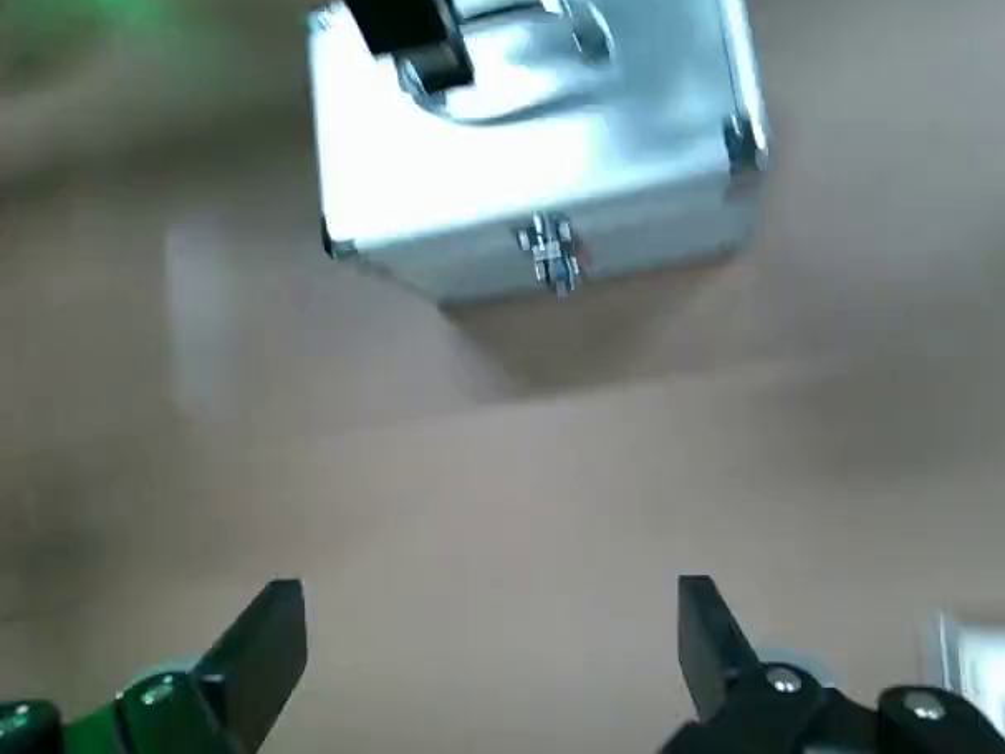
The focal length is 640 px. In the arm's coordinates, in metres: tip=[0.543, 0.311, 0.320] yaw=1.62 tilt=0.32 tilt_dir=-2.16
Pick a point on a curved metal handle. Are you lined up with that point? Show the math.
Curved metal handle: at (590, 33)
Going straight down, the gripper lands at: (636, 466)
Offset right in the image ≈ -0.001 m
Offset up in the image ≈ 0.228 m
Image right, in the arm's axes = (cos(yaw), sin(yaw)) = (cos(1.62), sin(1.62)) = (-0.049, 0.999)
Image up, in the arm's axes = (-sin(yaw), cos(yaw)) = (-0.999, -0.049)
Move = offset right × image right + offset up × image up = -0.001 × (-0.049, 0.999) + 0.228 × (-0.999, -0.049) = (-0.228, -0.012) m
Goal = tip + move = (0.543, 0.311) + (-0.228, -0.012) = (0.315, 0.299) m
Length of the move = √((-0.228)² + (-0.012)²) = 0.228 m
Lined up (within 0.02 m)? 0.228 ≥ 0.02, so no
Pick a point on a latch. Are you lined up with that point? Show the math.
Latch: at (550, 241)
Going straight down, the gripper lands at: (636, 466)
Offset right in the image ≈ -0.031 m
Offset up in the image ≈ 0.133 m
Image right, in the arm's axes = (cos(yaw), sin(yaw)) = (cos(1.62), sin(1.62)) = (-0.049, 0.999)
Image up, in the arm's axes = (-sin(yaw), cos(yaw)) = (-0.999, -0.049)
Move = offset right × image right + offset up × image up = -0.031 × (-0.049, 0.999) + 0.133 × (-0.999, -0.049) = (-0.131, -0.037) m
Goal = tip + move = (0.543, 0.311) + (-0.131, -0.037) = (0.412, 0.274) m
Length of the move = √((-0.131)² + (-0.037)²) = 0.136 m
Lined up (within 0.02 m)? 0.136 ≥ 0.02, so no
